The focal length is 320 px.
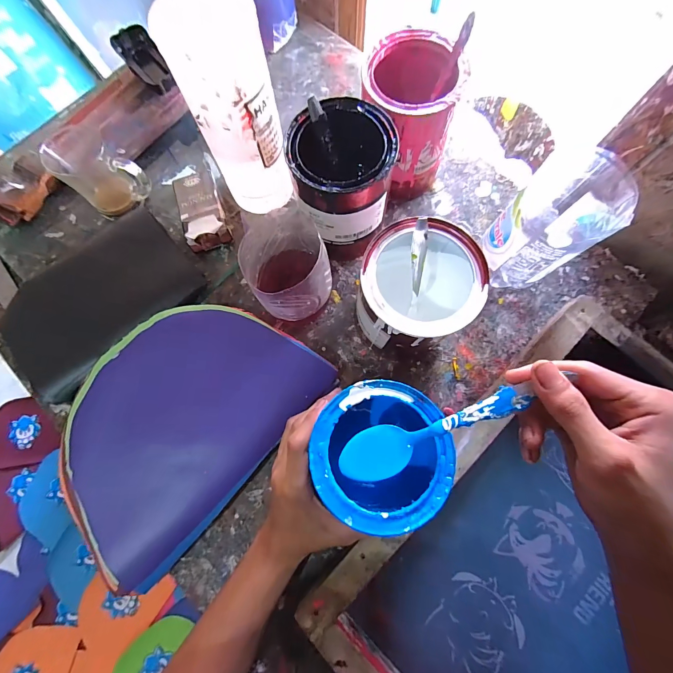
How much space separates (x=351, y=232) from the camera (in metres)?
0.37

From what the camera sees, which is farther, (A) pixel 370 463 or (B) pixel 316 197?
(B) pixel 316 197

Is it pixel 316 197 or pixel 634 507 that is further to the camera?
pixel 316 197

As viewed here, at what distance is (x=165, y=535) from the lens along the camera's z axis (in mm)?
348

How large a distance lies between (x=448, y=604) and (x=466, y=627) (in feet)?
0.09

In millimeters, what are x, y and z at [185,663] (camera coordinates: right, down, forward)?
(-136, 295, 292)

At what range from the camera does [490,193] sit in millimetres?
453

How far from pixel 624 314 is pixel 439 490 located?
0.36m

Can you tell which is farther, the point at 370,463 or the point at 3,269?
the point at 3,269

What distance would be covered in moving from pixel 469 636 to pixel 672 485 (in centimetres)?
26.7

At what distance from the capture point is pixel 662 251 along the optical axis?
44.3cm

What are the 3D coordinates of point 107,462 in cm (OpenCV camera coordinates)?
(-25.3, 13.9, 35.7)

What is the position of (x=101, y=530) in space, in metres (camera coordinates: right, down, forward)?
(-0.244, 0.202, 0.337)

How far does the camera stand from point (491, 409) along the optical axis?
230 millimetres

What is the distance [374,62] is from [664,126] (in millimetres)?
326

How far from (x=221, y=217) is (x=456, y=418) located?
1.185 feet

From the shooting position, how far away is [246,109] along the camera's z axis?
0.29 m

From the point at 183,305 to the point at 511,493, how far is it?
0.43m

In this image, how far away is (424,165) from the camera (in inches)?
15.43

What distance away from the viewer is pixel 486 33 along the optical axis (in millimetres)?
807

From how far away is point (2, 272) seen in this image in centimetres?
44.0

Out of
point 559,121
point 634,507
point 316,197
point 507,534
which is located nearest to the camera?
point 634,507

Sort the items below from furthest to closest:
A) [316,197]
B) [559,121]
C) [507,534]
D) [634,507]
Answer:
[559,121]
[507,534]
[316,197]
[634,507]
